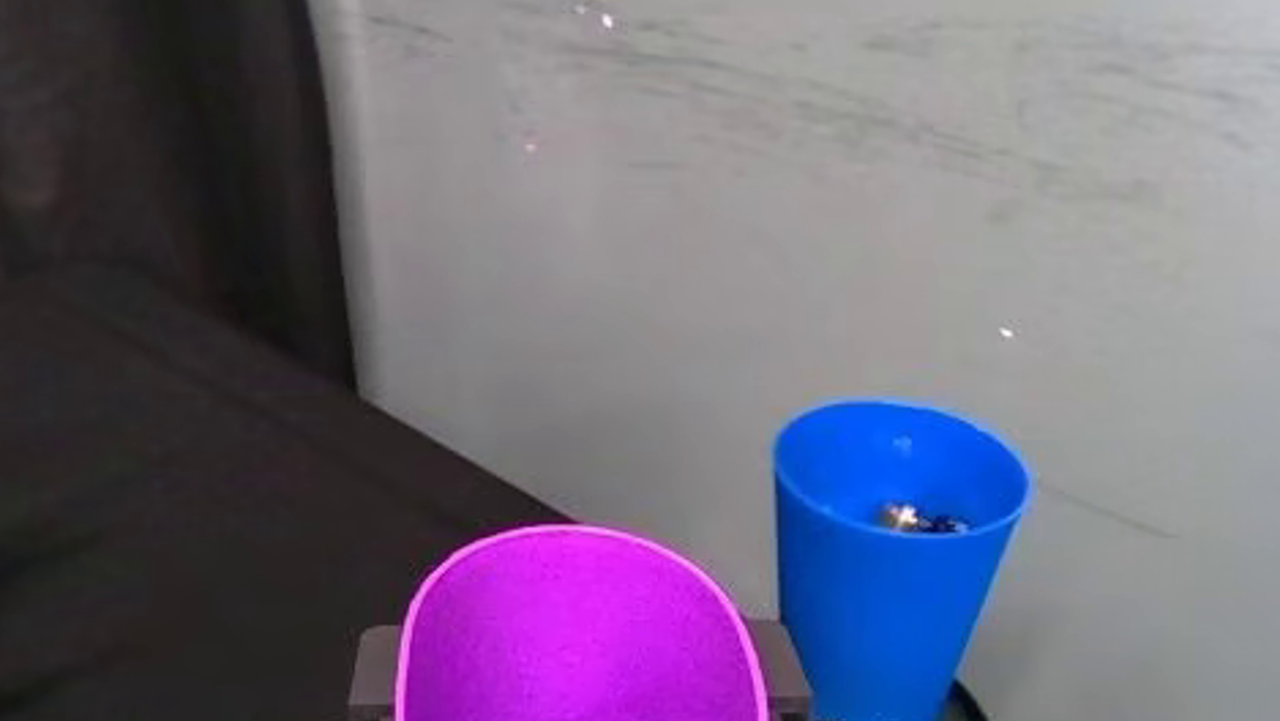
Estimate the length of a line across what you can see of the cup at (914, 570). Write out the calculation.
True size ≈ 5.1 cm
Opposite edges: (779, 570), (994, 570)
Apparent size = 994 − 779 = 215 px
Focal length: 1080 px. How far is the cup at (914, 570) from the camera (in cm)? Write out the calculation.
Depth = focal length × true size / apparent size = 1080 × 5.1 / 215 = 25.6 cm
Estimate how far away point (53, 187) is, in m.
0.856
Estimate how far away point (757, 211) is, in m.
0.732
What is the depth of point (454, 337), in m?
1.064
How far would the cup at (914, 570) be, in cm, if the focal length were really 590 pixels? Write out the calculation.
Depth = focal length × true size / apparent size = 590 × 5.1 / 215 = 14.0 cm
